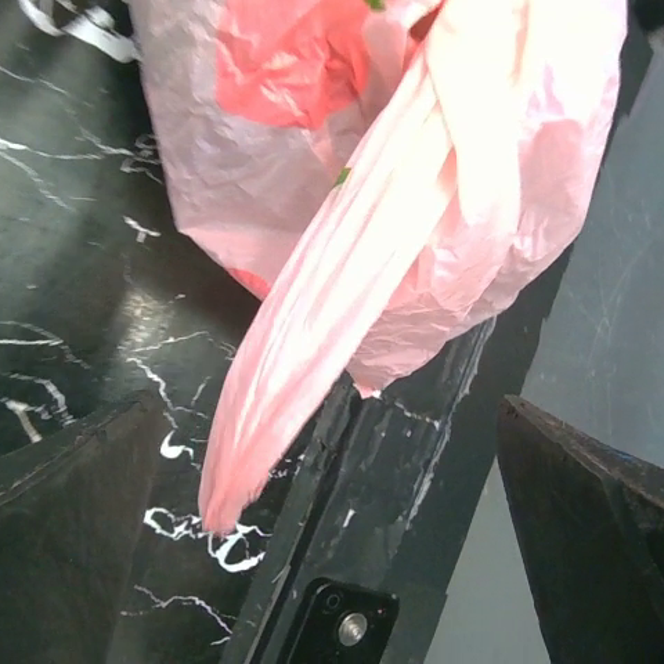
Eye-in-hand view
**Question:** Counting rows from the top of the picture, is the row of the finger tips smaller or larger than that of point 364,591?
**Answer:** Smaller

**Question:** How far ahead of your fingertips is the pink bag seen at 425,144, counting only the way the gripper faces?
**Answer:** Roughly 6.2 centimeters

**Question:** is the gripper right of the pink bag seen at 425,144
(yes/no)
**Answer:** No

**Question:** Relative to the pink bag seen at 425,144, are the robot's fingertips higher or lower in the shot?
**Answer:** Lower

